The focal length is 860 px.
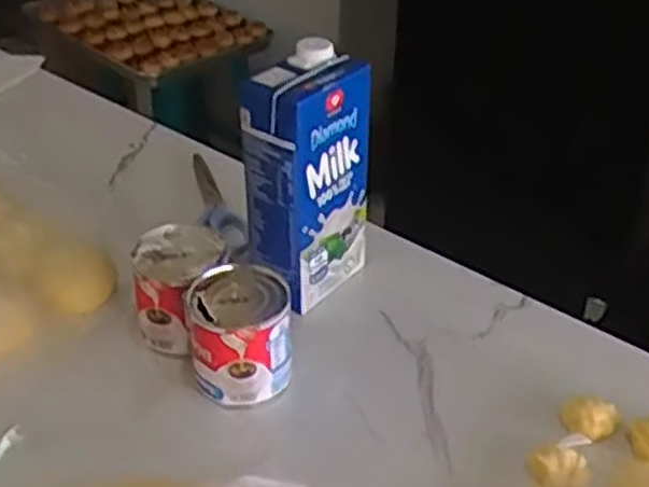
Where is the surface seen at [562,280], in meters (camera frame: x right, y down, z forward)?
(0.414, 0.065, 1.476)

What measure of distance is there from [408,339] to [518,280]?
90.9 centimetres

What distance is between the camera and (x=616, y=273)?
1450mm

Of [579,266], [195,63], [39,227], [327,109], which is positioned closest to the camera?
[327,109]

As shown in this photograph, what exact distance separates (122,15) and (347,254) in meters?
1.172

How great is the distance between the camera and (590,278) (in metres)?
1.464

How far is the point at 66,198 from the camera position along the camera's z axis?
77.0cm

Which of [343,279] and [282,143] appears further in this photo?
[343,279]

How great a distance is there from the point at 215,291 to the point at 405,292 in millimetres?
191

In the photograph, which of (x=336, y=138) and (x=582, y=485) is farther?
(x=336, y=138)

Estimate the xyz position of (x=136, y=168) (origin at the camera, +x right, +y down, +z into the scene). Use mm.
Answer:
(-189, -75, 869)

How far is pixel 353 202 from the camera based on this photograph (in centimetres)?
69.8

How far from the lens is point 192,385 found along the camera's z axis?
631 mm

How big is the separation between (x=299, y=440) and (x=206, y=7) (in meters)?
1.468

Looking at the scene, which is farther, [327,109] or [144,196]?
[144,196]

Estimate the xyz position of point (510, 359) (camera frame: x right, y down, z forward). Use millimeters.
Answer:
(146, 91, 665)

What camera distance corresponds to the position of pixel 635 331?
60.11 inches

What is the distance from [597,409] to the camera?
597 mm

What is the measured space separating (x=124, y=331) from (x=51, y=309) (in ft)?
0.197

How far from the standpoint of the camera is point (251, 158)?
24.92 inches

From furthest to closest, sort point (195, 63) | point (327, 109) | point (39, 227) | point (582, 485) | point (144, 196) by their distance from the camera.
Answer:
point (195, 63) > point (144, 196) > point (39, 227) > point (327, 109) > point (582, 485)

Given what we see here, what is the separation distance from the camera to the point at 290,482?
562 millimetres

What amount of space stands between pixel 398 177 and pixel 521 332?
961 millimetres
